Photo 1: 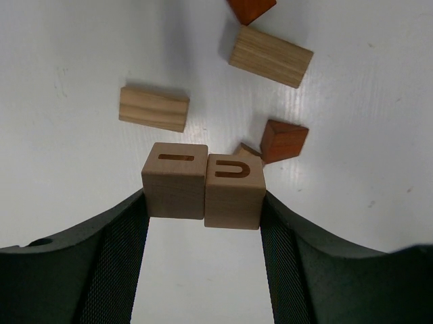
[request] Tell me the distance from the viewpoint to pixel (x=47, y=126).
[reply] 10.1 inches
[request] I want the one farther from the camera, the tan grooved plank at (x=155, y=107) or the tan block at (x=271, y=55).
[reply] the tan grooved plank
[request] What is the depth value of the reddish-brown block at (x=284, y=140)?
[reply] 9.1 inches
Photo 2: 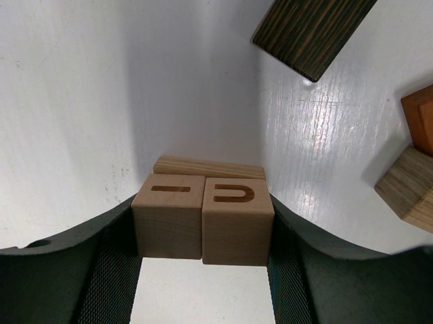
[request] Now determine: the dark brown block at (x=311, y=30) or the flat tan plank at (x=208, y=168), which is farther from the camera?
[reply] the flat tan plank
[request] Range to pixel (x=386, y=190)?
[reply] 5.5 inches
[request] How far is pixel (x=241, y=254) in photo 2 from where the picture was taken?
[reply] 4.6 inches
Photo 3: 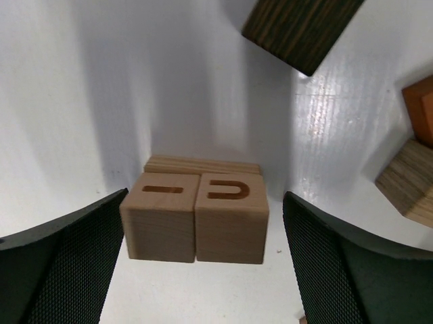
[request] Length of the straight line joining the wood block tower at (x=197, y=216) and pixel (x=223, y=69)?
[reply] 2.6 inches
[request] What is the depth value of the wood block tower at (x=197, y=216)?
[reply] 4.2 inches
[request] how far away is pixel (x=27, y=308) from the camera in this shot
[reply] 2.8 inches
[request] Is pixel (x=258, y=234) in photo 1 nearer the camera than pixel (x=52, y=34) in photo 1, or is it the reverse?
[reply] pixel (x=52, y=34) in photo 1
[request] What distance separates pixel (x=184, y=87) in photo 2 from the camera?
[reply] 5.2 inches
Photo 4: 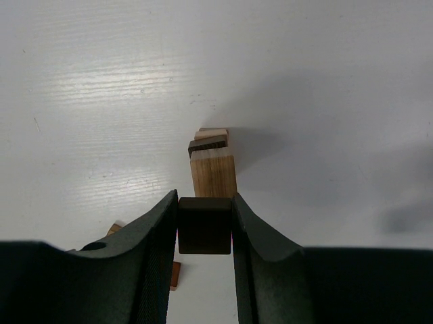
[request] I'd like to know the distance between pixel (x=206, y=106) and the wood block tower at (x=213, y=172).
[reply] 4.3 inches
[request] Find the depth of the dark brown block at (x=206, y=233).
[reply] 5.5 inches
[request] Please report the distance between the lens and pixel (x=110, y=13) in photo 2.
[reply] 4.8 inches
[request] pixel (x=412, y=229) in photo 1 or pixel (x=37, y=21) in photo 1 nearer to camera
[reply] pixel (x=37, y=21) in photo 1
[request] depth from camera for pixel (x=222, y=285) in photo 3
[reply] 7.4 inches
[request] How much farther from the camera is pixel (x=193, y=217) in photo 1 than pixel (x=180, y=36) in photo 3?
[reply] 1.1 inches
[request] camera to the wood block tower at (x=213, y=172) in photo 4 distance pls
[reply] 7.2 inches
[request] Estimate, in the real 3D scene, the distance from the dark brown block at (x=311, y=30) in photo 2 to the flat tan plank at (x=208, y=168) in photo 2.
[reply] 3.1 inches
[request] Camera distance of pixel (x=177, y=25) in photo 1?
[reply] 8.7 inches
